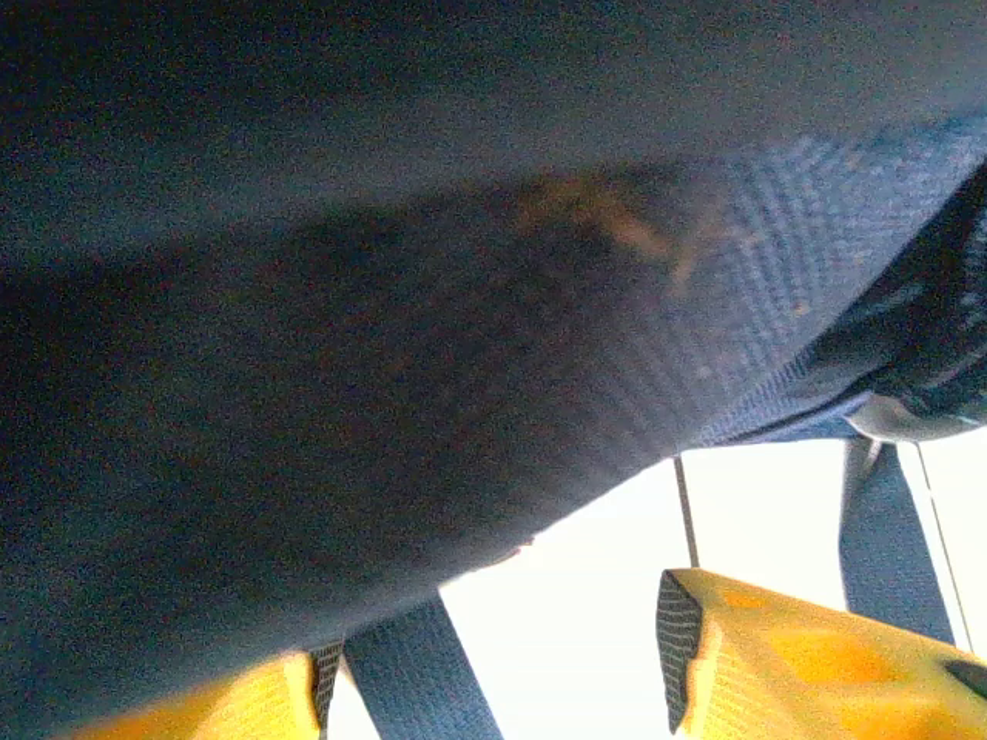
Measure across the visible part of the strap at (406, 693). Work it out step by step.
Physical size ≈ 2.4 cm
Edge pixels: (367, 712), (471, 664)
Size in the image = sqrt((471 - 367)^2 + (712 - 664)^2) = 115 px
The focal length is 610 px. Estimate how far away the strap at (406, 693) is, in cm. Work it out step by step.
Depth = focal length * physical size / size in the image = 610 * 2.4 / 115 = 12.7 cm
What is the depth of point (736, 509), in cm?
17.3
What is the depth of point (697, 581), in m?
0.083
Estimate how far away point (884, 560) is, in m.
0.186
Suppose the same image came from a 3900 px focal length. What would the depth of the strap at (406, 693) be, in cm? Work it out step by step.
Depth = focal length * physical size / size in the image = 3900 * 2.4 / 115 = 81.4 cm
